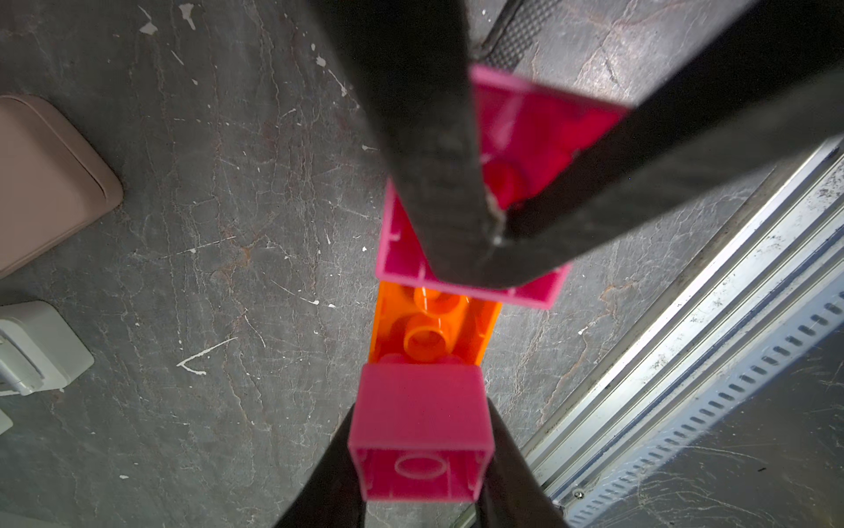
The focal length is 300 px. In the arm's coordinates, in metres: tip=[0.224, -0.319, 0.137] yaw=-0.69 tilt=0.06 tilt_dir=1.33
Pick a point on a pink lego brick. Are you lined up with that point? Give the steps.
Pink lego brick: pixel (420, 435)
Spot straight below the gripper: (425, 252)
Error right in the image ≈ 0.000 m
Error up in the image ≈ 0.025 m (as if seen from straight overhead; perspective puts the point's pixel below the landing spot)
Image right, in the arm's axes = (cos(yaw), sin(yaw)) = (cos(-0.69), sin(-0.69)) = (0.771, -0.637)
Image up, in the arm's axes = (-sin(yaw), cos(yaw)) = (0.637, 0.771)
Move = error right × image right + error up × image up = 0.000 × (0.771, -0.637) + 0.025 × (0.637, 0.771) = (0.016, 0.019) m
Target = tip + move = (0.224, -0.319) + (0.016, 0.019) = (0.240, -0.300) m
Distance to move = √(0.016² + 0.019²) = 0.025 m
Lined up (within 0.02 m)? 0.025 ≥ 0.02, so no
